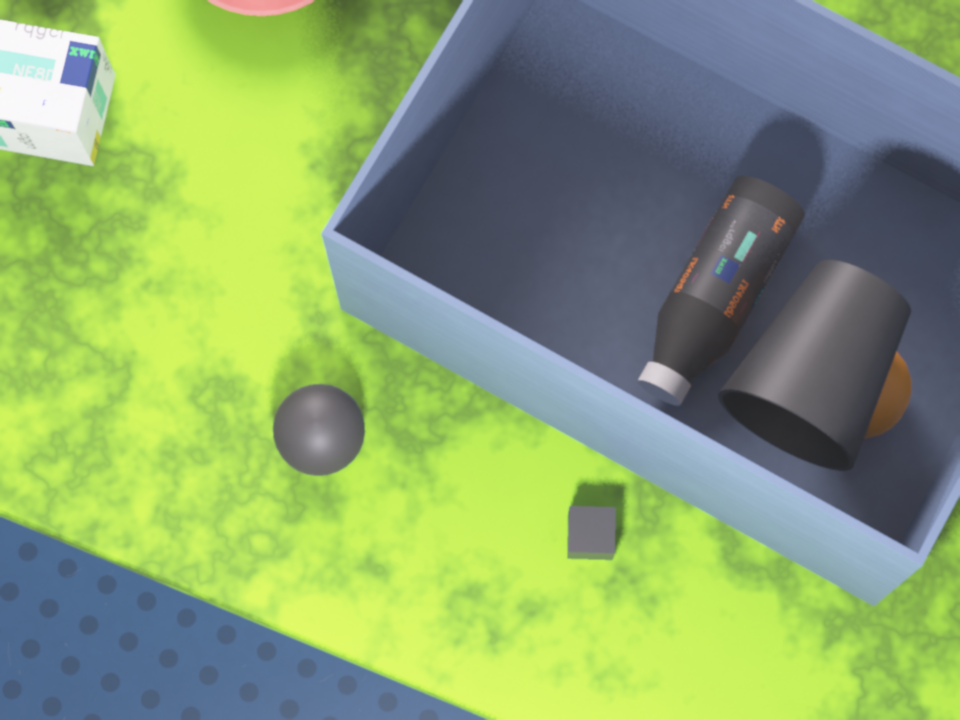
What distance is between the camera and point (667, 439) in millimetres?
1337

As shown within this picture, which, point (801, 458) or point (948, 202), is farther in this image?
point (948, 202)

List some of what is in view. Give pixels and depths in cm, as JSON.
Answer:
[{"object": "bottle", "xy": [720, 285], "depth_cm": 144.4}, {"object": "ball", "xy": [318, 429], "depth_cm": 142.2}]

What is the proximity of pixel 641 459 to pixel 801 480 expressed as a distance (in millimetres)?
111

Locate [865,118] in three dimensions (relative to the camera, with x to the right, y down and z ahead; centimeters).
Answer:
(23.9, -15.0, 146.4)

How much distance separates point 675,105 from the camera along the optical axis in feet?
5.00

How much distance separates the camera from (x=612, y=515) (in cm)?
143.7

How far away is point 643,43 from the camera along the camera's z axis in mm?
1533

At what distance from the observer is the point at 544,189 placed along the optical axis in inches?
59.49

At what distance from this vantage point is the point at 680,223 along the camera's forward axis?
4.938 ft

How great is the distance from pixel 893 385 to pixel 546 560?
0.778 ft

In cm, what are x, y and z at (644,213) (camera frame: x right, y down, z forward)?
(10.5, -9.3, 150.7)

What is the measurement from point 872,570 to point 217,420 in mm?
417

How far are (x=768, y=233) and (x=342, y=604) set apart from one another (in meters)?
0.35

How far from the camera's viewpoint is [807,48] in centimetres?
141.4

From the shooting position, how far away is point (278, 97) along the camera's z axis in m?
1.53
